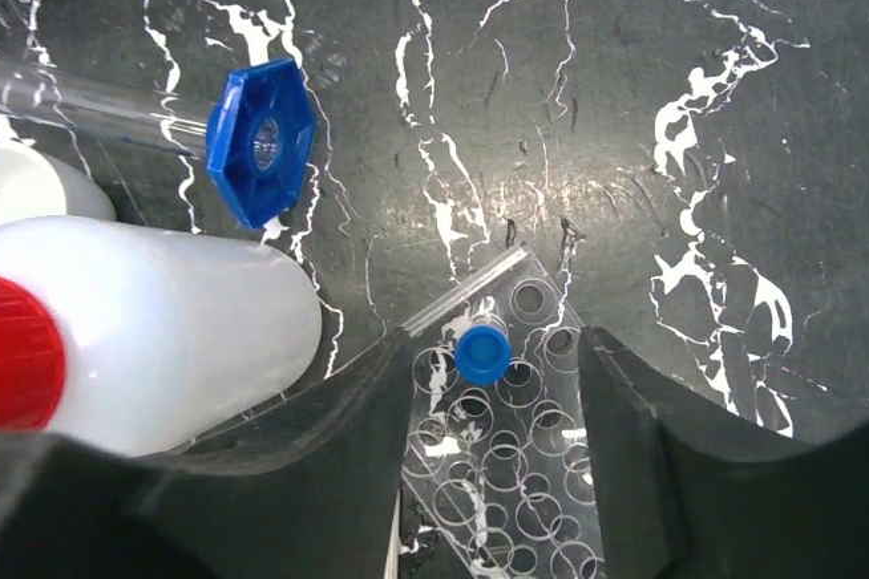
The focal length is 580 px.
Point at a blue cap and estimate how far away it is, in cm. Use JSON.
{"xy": [262, 120], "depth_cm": 18.3}
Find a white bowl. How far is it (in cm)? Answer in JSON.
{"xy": [8, 183], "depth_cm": 18.1}
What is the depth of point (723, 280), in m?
0.216
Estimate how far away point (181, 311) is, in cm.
12.4
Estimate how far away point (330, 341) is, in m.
0.215
